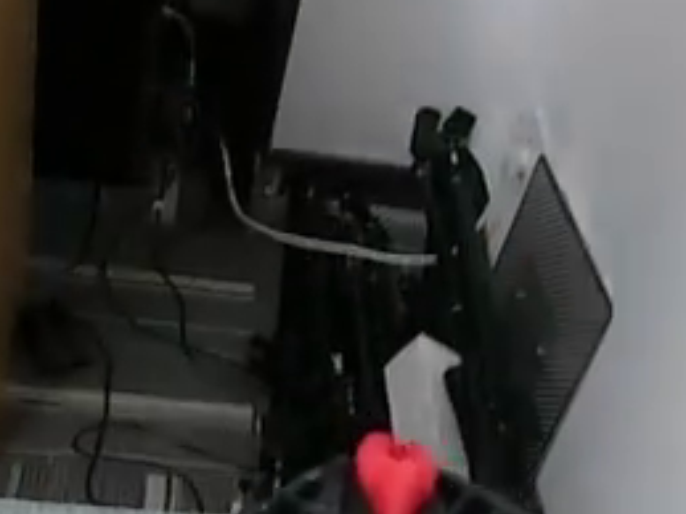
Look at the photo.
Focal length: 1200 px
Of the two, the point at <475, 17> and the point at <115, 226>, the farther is the point at <115, 226>.
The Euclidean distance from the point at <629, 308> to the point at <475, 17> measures 0.45 m.
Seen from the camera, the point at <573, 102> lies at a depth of 1.19 m.
